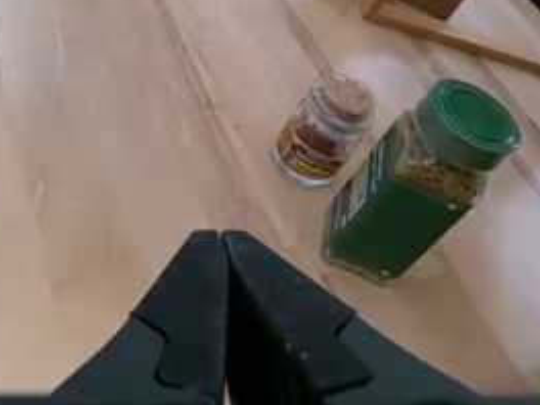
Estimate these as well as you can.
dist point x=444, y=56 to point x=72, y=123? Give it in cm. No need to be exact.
33 centimetres
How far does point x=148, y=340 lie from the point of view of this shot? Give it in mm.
68 millimetres
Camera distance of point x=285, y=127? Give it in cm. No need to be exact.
39 centimetres
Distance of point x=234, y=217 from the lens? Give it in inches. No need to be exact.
14 inches
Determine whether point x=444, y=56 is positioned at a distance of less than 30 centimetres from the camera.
No
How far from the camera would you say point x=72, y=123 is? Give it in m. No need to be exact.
0.35 metres
